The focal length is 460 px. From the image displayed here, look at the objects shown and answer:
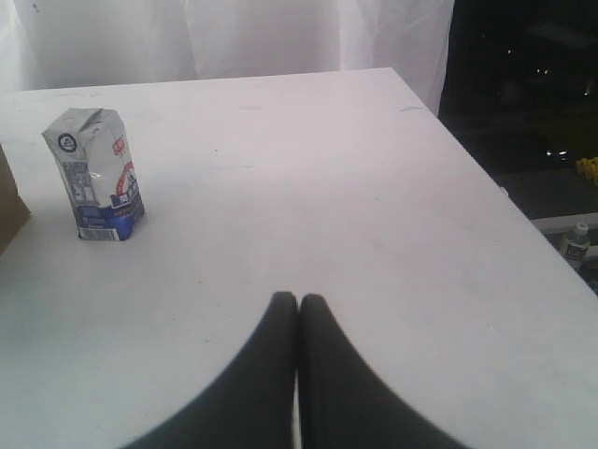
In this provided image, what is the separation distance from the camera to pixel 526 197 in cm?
212.9

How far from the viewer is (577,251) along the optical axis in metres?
1.445

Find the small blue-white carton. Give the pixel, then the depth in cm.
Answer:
[94,172], 36.1 cm

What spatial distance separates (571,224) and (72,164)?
2019mm

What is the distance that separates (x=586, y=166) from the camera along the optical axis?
7.611ft

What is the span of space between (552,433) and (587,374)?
0.163 feet

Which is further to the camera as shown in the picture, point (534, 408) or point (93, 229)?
point (93, 229)

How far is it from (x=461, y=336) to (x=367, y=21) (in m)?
0.610

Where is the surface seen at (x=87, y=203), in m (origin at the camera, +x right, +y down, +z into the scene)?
(-0.171, 0.001, 0.377)

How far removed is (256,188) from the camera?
0.457 metres

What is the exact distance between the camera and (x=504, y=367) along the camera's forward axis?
281mm

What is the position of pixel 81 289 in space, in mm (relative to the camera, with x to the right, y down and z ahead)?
(-165, 66, 354)

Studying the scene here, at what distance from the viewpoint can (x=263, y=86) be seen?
2.235 feet

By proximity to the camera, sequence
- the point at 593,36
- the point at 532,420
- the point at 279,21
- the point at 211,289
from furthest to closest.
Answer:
the point at 593,36 > the point at 279,21 > the point at 211,289 > the point at 532,420

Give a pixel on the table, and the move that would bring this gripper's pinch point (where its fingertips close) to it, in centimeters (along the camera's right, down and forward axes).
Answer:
(355,187), offset (5.7, -4.7, 32.9)

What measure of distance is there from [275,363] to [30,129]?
0.628m

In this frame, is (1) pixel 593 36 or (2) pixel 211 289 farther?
(1) pixel 593 36

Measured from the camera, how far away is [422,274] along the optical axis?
0.348 metres

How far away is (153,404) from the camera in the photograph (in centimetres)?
27.4
